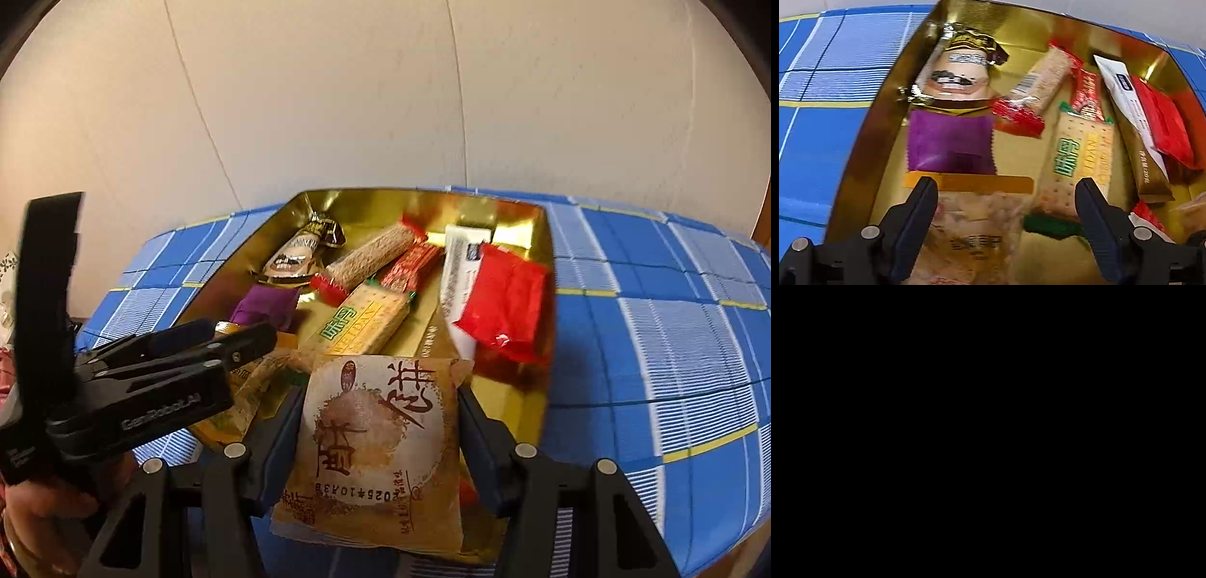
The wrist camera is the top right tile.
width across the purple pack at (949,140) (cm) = 5.9
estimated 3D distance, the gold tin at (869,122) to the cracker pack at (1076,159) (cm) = 14.1
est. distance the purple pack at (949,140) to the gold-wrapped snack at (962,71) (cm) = 6.8
